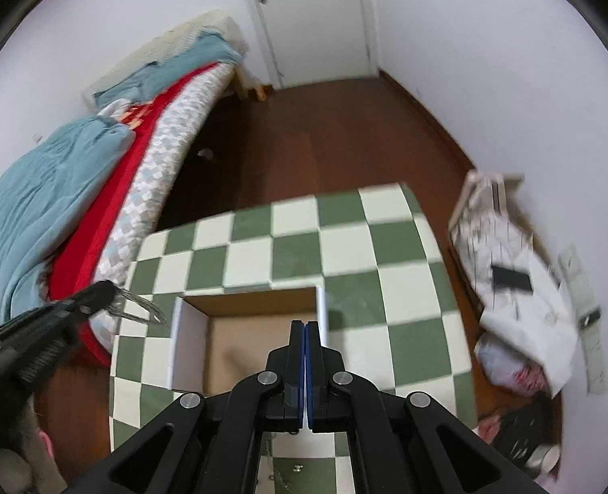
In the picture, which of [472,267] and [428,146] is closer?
[472,267]

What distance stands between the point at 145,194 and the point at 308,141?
3.065 ft

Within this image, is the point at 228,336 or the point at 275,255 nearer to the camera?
the point at 228,336

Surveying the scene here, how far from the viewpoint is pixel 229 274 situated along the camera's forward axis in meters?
0.359

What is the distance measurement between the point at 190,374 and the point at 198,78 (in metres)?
1.462

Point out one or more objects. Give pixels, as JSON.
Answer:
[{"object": "chain", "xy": [141, 307]}]

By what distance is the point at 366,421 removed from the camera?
0.055 metres

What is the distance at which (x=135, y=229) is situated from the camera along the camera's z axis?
1.628 ft

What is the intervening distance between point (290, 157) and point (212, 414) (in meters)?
1.248

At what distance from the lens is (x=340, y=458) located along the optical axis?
199 millimetres

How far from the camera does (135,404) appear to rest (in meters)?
0.261

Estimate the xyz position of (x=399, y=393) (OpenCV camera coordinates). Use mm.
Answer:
(109, 164, 229)

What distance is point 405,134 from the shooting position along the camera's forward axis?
1.178 m

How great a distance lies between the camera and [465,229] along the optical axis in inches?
22.35

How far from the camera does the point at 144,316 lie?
1.134ft

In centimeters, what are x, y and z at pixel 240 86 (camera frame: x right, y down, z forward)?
(-52.4, -134.0, 170.1)

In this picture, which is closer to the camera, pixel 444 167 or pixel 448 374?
pixel 448 374

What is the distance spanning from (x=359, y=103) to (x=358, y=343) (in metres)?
1.625
